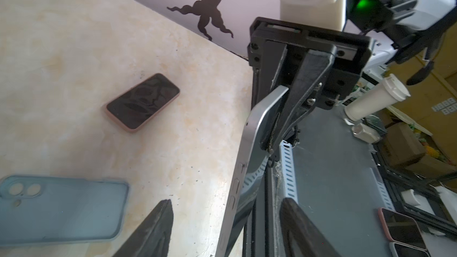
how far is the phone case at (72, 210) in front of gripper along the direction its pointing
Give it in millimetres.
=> 102
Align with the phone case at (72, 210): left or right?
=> left
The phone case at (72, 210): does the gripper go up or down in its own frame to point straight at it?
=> down
